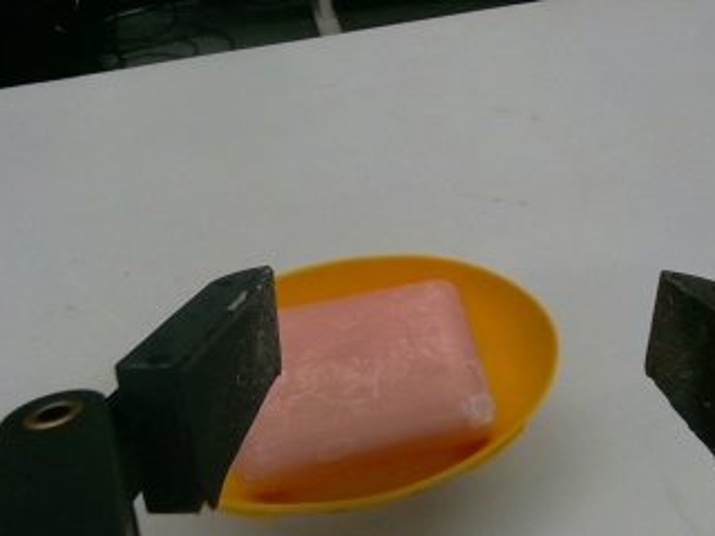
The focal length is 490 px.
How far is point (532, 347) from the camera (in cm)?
15.8
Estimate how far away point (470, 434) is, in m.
0.14
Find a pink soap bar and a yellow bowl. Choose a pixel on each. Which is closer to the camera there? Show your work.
Pink soap bar: pixel (378, 400), depth ≈ 14.1 cm
Yellow bowl: pixel (512, 329), depth ≈ 16.5 cm
Comparison: 14.1 < 16.5
Closer: pink soap bar
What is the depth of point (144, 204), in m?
0.25
